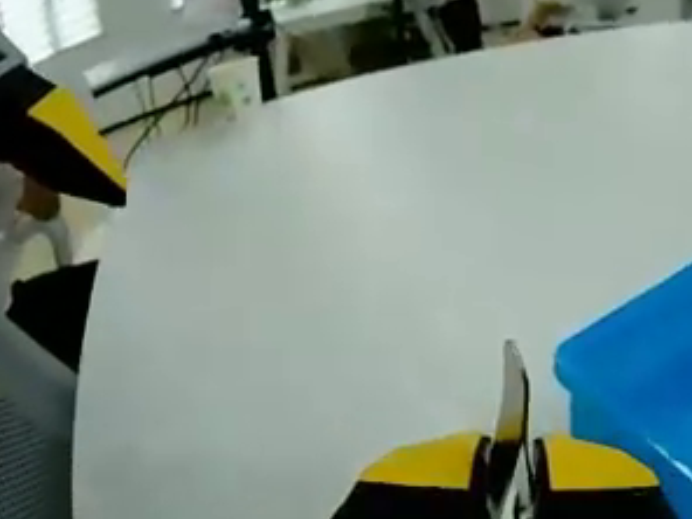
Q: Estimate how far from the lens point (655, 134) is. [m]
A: 0.372 m
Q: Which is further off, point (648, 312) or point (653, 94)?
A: Point (653, 94)
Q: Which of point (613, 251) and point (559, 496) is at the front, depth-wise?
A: Point (559, 496)
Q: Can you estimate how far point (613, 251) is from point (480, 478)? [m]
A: 0.225 m
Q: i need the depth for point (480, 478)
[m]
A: 0.084 m
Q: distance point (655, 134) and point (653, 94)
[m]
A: 0.128 m
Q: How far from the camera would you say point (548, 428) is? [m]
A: 0.182 m
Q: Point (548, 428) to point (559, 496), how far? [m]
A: 0.120 m
